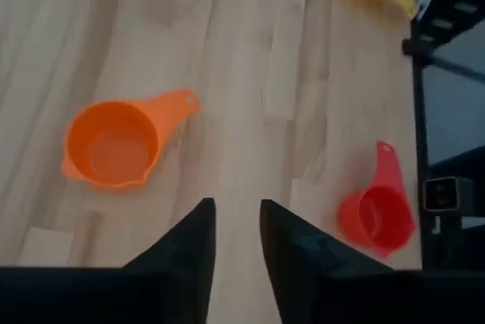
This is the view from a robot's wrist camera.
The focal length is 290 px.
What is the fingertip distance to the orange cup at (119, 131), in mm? 247 mm
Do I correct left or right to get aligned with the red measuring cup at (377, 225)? right
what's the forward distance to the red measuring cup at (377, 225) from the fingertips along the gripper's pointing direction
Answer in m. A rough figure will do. 0.22 m
